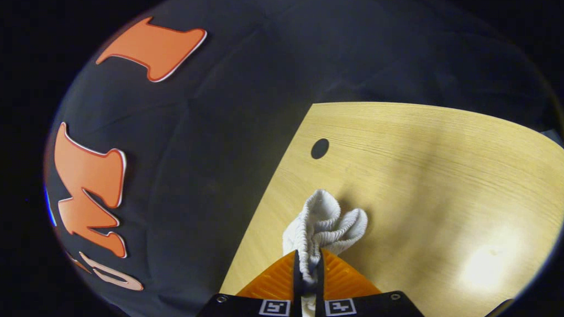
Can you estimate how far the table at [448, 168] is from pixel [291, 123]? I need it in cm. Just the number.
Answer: 41.7
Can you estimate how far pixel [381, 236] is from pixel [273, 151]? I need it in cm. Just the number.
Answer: 37.8
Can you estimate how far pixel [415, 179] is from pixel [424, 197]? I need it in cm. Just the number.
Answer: 3.2
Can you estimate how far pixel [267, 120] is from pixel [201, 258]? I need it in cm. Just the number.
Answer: 53.7
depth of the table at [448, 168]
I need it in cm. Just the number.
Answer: 14.5
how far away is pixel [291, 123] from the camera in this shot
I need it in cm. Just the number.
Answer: 50.4
